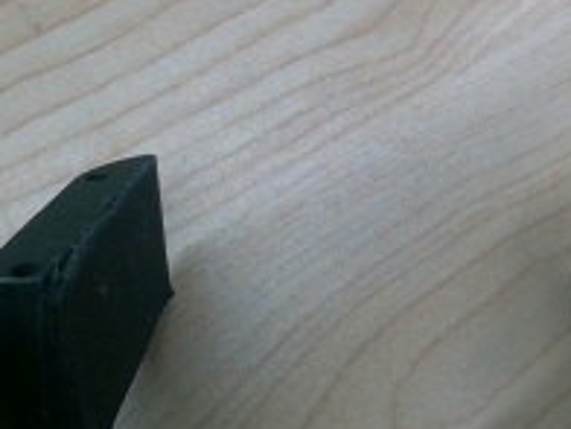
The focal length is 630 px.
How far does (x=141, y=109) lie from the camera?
0.122 m

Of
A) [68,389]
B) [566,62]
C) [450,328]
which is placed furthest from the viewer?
[566,62]

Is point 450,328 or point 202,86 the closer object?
point 450,328

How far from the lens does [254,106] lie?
12.1 centimetres

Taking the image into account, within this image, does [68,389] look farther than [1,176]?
No

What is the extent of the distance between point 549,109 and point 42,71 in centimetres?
9.8

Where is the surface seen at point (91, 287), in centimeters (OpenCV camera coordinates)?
(-2.1, 0.8, 7.0)

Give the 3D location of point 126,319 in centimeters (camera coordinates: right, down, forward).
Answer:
(-1.9, 1.3, 7.9)

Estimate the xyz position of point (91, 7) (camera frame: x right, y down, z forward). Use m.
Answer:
(-0.039, -0.042, 0.134)

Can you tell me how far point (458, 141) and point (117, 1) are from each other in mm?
75

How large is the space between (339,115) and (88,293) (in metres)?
0.065

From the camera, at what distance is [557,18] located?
127 millimetres

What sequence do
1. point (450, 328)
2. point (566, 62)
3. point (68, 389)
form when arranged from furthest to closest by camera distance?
point (566, 62) → point (450, 328) → point (68, 389)

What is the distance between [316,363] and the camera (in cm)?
10.0

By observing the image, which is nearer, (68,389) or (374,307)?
(68,389)

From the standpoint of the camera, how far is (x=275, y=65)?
12.5 cm

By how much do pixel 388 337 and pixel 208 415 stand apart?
0.100 ft

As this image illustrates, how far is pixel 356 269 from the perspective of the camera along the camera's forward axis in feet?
0.348

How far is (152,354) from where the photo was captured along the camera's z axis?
0.102 meters

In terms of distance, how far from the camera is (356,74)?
0.404ft

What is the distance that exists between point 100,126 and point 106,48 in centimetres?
1.9

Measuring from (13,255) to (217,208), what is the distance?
0.049 meters

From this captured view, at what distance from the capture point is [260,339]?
102 millimetres
